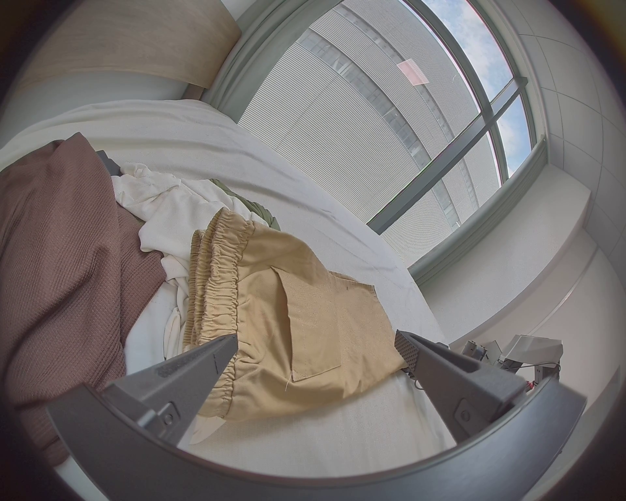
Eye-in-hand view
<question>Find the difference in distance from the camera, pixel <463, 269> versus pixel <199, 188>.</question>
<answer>127.1 centimeters.</answer>
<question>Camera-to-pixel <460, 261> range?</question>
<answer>155.6 centimeters.</answer>
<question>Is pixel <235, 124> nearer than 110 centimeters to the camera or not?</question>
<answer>Yes.</answer>
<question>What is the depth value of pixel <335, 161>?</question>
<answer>110.0 centimeters.</answer>
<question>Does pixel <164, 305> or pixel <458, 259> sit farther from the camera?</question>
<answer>Pixel <458, 259>.</answer>
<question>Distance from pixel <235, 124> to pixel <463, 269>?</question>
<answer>242.5 centimeters.</answer>
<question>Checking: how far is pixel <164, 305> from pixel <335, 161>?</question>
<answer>122.9 centimeters.</answer>
